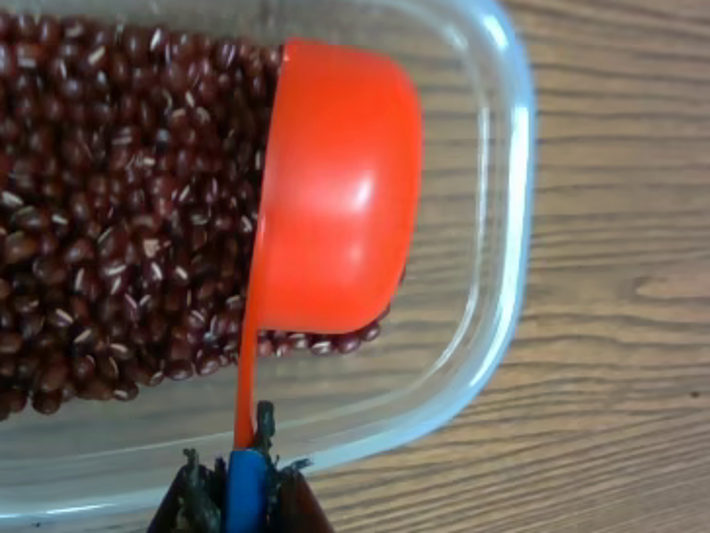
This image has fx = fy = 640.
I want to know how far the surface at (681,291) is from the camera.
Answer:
About 32.2 cm.
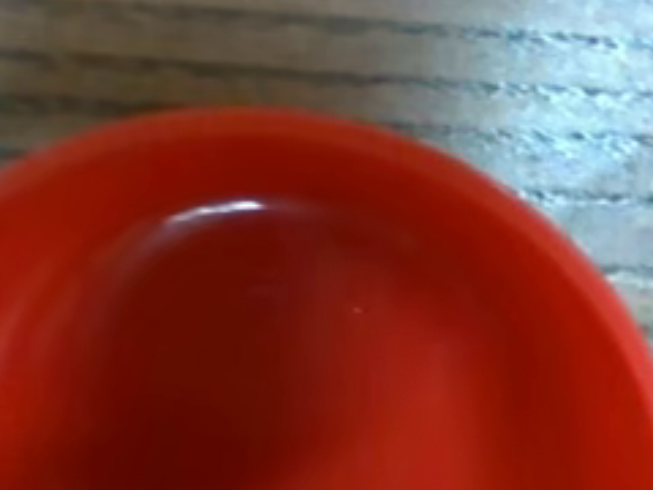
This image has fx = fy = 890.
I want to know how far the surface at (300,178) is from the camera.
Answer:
About 8.5 cm.
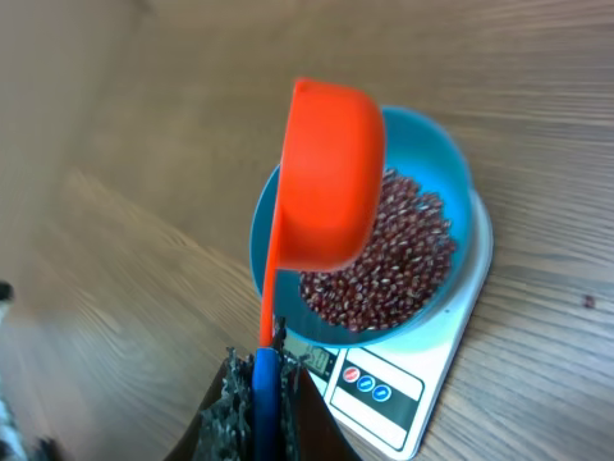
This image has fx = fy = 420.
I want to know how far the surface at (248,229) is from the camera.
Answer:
About 48.0 cm.
